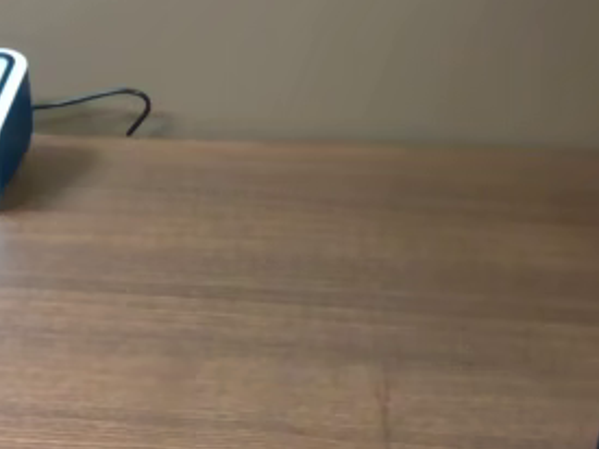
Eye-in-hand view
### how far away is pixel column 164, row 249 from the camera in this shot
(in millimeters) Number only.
473

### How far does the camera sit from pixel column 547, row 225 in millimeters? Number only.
529

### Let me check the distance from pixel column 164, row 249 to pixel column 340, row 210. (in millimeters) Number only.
137

